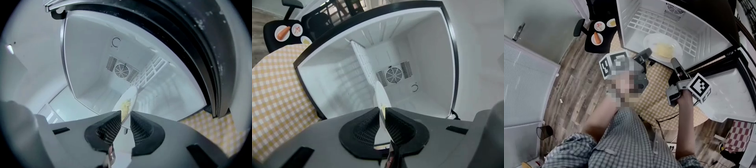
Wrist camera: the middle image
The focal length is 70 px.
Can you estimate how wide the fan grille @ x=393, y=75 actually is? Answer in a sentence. I'd estimate 3.2 inches.
